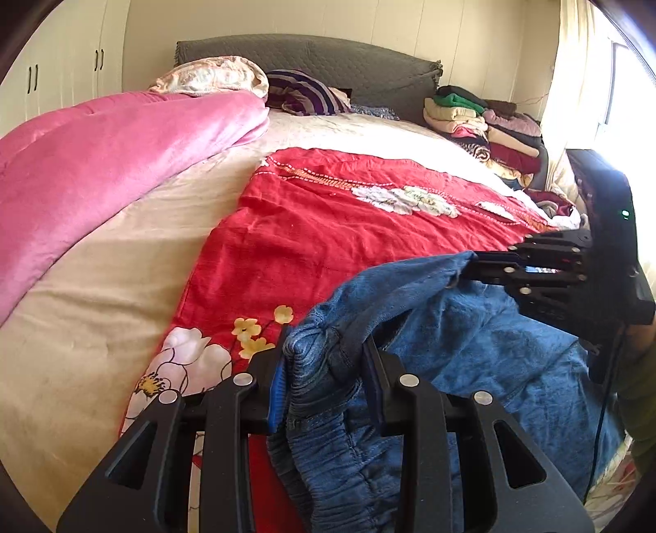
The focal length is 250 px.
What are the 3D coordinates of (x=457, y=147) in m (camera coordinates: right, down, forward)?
(0.716, -0.663, 1.113)

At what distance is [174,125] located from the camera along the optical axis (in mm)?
375

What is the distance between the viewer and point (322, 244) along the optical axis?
0.820 feet

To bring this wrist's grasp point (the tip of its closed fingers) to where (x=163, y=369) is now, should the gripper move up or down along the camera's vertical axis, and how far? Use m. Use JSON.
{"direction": "down", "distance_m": 0.036}

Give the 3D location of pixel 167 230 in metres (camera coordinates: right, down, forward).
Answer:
(-0.210, -0.053, 0.284)

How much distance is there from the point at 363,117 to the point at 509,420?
162.5 centimetres

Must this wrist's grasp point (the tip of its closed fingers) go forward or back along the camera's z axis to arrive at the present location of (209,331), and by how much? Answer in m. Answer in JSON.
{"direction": "forward", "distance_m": 0.057}

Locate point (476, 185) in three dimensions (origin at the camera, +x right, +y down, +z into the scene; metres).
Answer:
(0.423, -0.238, 0.589)

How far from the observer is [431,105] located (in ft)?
4.978

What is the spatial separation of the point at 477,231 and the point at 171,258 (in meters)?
0.453

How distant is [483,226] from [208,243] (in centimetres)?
43.0

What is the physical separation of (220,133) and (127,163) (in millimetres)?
258

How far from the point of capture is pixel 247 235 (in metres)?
0.234

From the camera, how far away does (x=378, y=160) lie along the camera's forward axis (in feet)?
1.780

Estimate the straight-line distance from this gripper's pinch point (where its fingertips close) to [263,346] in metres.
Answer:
0.073

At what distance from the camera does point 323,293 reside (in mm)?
223

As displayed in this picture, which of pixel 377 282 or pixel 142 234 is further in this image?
pixel 142 234

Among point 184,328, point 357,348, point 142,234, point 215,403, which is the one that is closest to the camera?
point 215,403

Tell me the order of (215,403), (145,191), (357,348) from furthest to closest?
(145,191) > (357,348) > (215,403)

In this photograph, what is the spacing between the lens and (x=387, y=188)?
44.4 cm

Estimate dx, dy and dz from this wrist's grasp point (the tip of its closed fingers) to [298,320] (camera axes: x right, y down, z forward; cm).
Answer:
(-2.2, 0.7, 7.4)

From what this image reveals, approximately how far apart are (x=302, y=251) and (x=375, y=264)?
77 millimetres

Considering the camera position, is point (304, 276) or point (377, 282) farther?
point (304, 276)

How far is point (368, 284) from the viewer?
136 mm

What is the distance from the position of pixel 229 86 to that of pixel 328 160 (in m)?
0.648

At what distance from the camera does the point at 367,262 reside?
10.08 inches

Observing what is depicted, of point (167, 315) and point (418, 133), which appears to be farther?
point (418, 133)
